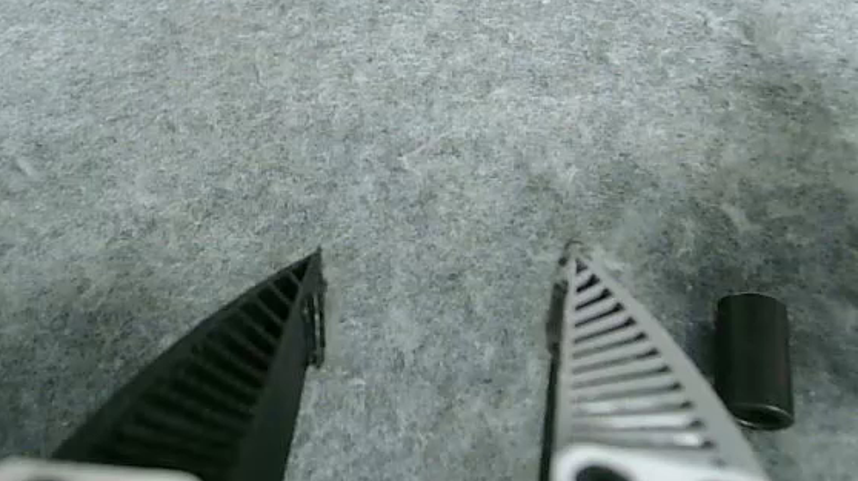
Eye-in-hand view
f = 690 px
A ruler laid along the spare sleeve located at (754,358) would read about 0.04 m.
